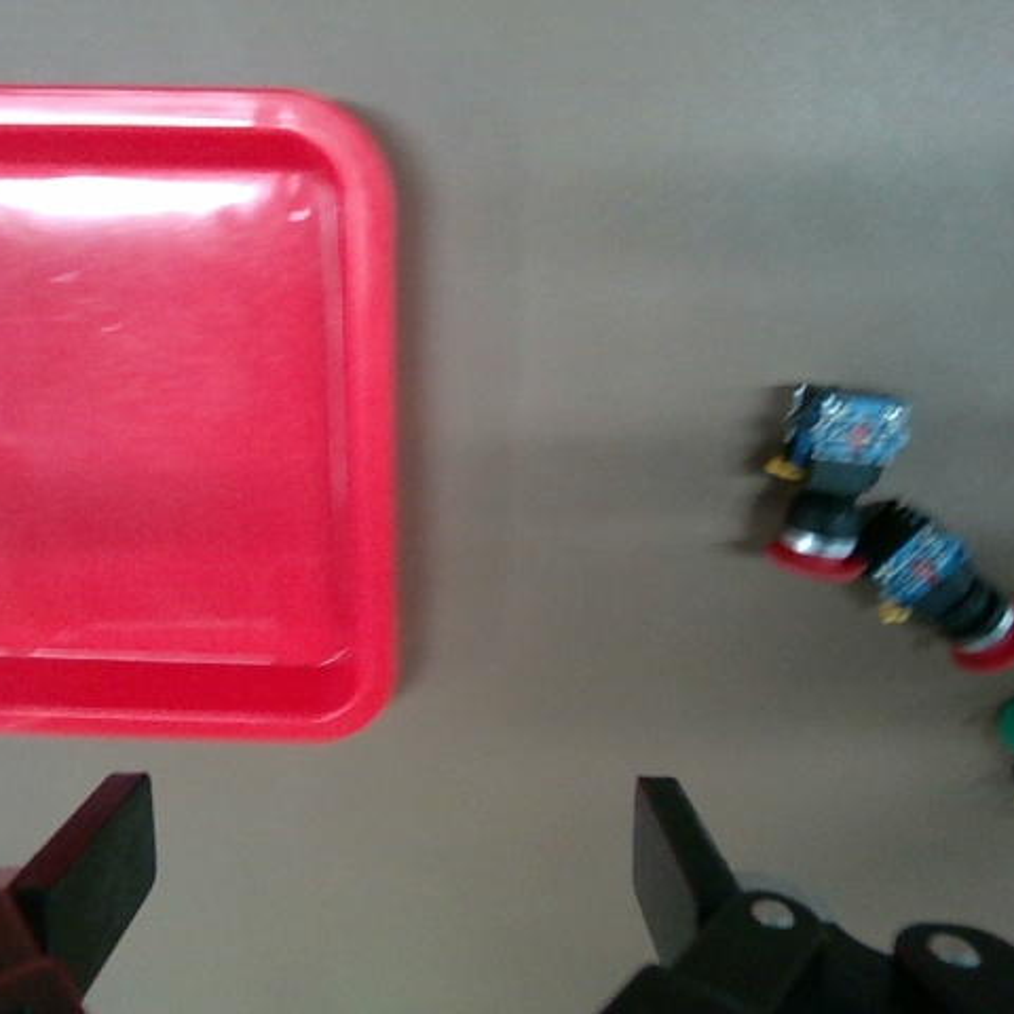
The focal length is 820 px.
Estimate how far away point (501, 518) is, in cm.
36.1
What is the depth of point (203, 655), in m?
0.39
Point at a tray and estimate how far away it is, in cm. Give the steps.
Pixel: (62, 404)
Edge pixels: (81, 89), (81, 734)
Apparent size = 734 - 89 = 645 px
True size ≈ 26.5 cm
Distance from the camera = focal length · true size / apparent size = 820 · 26.5 / 645 = 33.7 cm
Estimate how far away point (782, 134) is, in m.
0.30
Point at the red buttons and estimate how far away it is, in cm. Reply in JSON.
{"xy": [831, 476], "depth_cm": 32.2}
